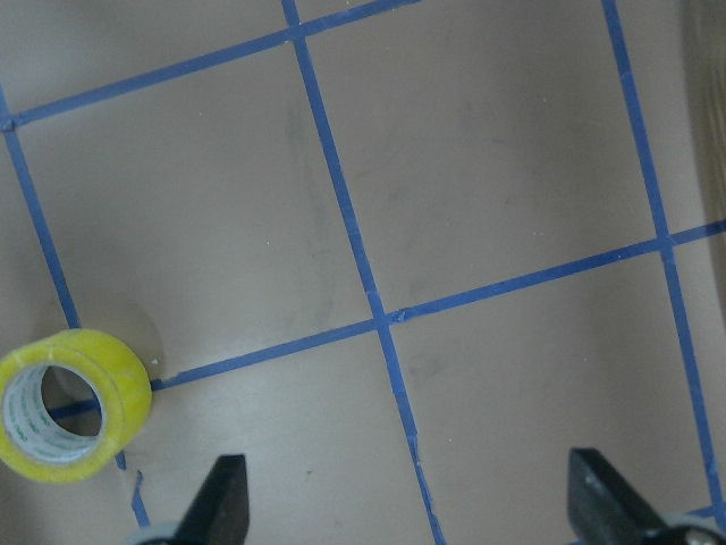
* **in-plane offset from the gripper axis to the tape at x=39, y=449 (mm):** 273 to the left, 106 down
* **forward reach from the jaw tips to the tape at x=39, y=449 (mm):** 248
